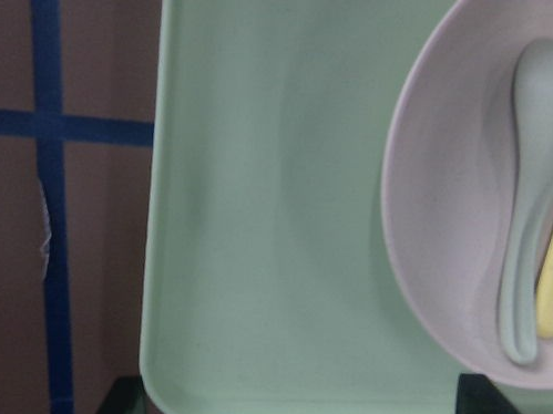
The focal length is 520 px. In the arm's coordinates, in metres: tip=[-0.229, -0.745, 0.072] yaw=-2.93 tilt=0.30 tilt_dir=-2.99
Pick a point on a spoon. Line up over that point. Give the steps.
Spoon: pixel (549, 80)
Spot straight below the gripper: (242, 317)
Gap right in the picture ~ 0.132 m
Gap up in the picture ~ 0.099 m
Picture right, in the arm's axes = (cos(yaw), sin(yaw)) = (cos(-2.93), sin(-2.93)) = (-0.978, -0.210)
Picture up, in the arm's axes = (-sin(yaw), cos(yaw)) = (0.210, -0.978)
Move = gap right * picture right + gap up * picture up = 0.132 * (-0.978, -0.210) + 0.099 * (0.210, -0.978) = (-0.108, -0.125) m
New position = tip + move = (-0.229, -0.745) + (-0.108, -0.125) = (-0.337, -0.870) m
Distance to move = sqrt((-0.108)**2 + (-0.125)**2) = 0.165 m
Lined up before the move (within 0.02 m)? 0.165 >= 0.02, so no
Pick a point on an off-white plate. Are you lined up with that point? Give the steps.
Off-white plate: pixel (448, 177)
Spot straight below the gripper: (242, 317)
Gap right in the picture ~ 0.094 m
Gap up in the picture ~ 0.058 m
Picture right, in the arm's axes = (cos(yaw), sin(yaw)) = (cos(-2.93), sin(-2.93)) = (-0.978, -0.210)
Picture up, in the arm's axes = (-sin(yaw), cos(yaw)) = (0.210, -0.978)
Move = gap right * picture right + gap up * picture up = 0.094 * (-0.978, -0.210) + 0.058 * (0.210, -0.978) = (-0.080, -0.076) m
New position = tip + move = (-0.229, -0.745) + (-0.080, -0.076) = (-0.309, -0.821) m
Distance to move = sqrt((-0.080)**2 + (-0.076)**2) = 0.110 m
Lined up (within 0.02 m)? 0.110 >= 0.02, so no
